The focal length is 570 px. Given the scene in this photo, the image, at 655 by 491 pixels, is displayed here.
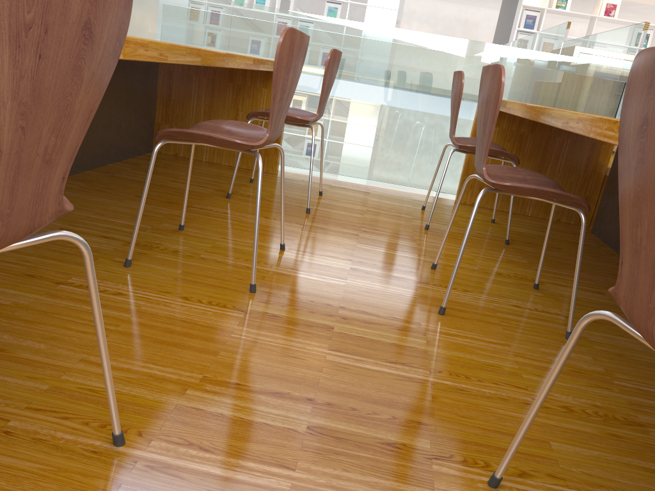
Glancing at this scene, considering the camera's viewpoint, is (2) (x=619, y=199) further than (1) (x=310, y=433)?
No

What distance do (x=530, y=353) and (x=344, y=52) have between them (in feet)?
7.10

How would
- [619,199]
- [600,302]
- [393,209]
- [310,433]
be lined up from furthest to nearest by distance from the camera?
[393,209] > [600,302] > [310,433] > [619,199]

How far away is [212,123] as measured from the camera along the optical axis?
1806 millimetres

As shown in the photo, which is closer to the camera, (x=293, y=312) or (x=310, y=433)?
(x=310, y=433)

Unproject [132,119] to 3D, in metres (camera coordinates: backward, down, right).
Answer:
(-2.91, -0.65, -1.00)

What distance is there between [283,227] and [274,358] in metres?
0.74

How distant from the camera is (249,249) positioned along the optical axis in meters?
1.89

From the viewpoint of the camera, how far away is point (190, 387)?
3.51 ft

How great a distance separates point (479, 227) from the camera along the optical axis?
2750mm

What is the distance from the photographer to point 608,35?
11.5 ft

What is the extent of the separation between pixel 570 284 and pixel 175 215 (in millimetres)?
1496

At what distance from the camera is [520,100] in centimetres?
314

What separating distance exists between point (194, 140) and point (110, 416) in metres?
0.86

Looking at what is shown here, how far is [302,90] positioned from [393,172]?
694 mm

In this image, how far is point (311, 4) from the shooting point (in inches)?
418

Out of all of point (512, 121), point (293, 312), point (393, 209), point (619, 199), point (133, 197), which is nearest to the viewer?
point (619, 199)

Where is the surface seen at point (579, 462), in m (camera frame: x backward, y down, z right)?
(-1.04, 0.40, 0.46)

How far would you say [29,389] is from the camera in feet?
3.24

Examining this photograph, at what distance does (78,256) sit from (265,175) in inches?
64.0

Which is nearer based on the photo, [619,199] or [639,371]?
[619,199]

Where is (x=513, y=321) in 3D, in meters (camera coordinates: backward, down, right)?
(-1.66, 0.22, 0.54)

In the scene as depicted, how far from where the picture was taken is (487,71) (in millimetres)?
1579
